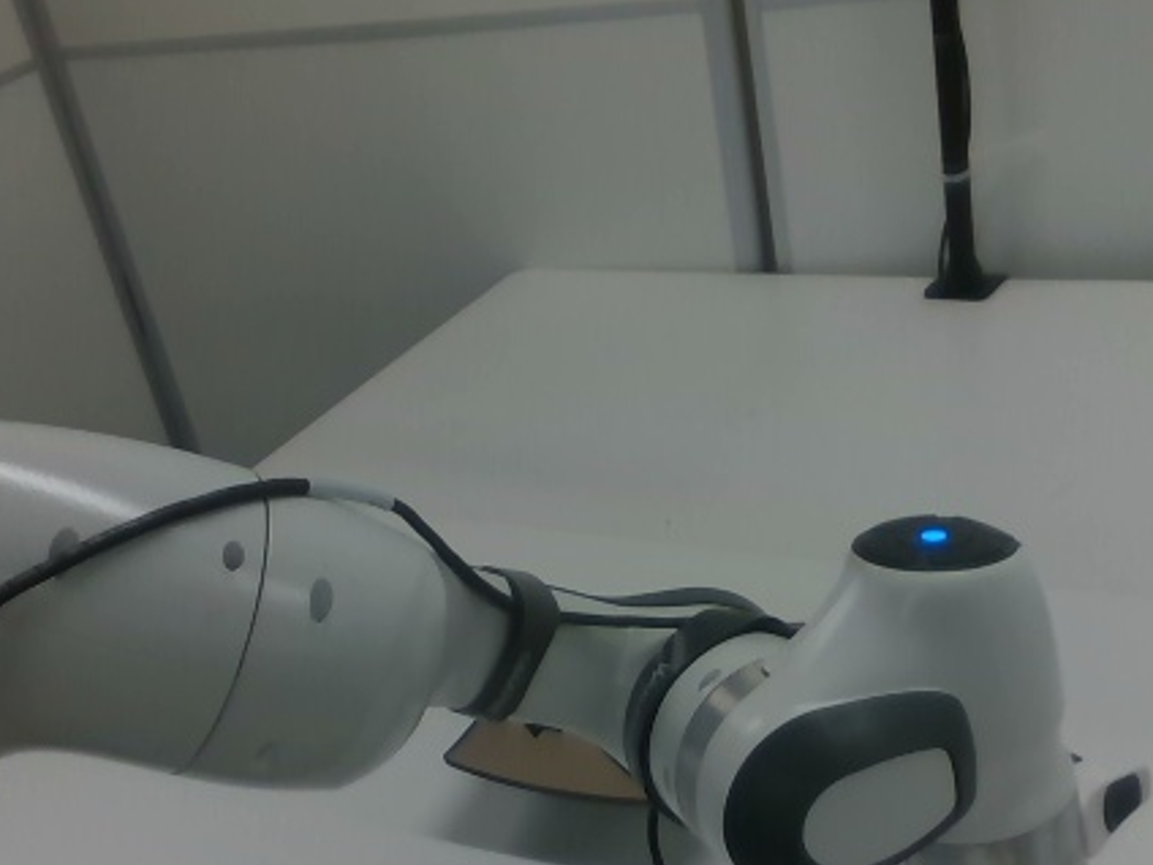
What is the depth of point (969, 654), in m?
0.672
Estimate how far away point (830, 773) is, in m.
0.646
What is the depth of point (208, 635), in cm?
52.6
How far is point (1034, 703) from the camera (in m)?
0.690
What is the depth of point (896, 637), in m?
0.666
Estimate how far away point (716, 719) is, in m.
0.677
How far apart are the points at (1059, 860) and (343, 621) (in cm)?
35.3
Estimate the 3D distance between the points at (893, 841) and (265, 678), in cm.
27.1
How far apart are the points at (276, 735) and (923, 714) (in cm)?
26.4
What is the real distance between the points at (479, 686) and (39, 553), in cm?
23.5
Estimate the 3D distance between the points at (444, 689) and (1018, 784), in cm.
24.8
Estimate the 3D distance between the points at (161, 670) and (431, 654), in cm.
9.7
